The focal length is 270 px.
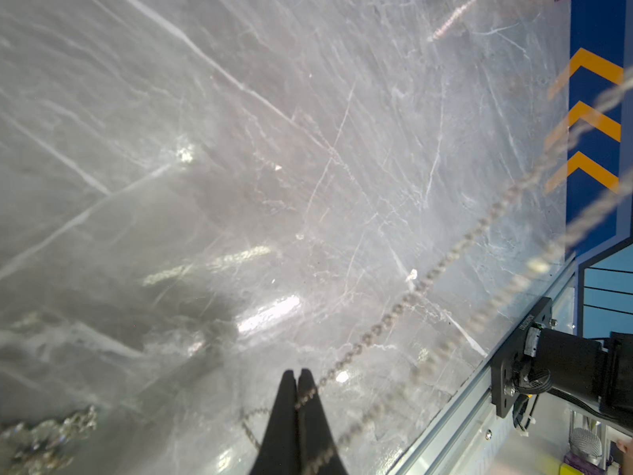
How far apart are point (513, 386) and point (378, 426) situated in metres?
0.237

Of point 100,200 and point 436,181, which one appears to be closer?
point 100,200

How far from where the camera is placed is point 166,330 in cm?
9.4

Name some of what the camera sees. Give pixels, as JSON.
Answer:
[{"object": "silver necklace chain", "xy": [399, 308]}]

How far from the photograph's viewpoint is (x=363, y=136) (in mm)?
154

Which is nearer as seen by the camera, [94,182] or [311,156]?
[94,182]

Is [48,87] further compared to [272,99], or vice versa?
[272,99]

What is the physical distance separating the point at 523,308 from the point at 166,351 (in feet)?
1.390

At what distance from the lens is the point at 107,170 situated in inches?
3.14

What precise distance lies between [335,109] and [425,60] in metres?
0.098

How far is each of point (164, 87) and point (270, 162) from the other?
4.6 cm

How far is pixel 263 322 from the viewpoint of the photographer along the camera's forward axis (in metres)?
0.120

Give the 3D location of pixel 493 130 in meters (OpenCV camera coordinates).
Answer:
(0.172, -0.099, 0.271)

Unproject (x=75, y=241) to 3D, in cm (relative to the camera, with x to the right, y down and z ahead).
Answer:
(-7.4, 0.1, 7.6)

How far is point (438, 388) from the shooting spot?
0.230 metres

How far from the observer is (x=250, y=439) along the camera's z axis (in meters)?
0.119

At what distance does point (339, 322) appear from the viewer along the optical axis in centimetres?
15.1

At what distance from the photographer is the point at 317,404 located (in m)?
0.077
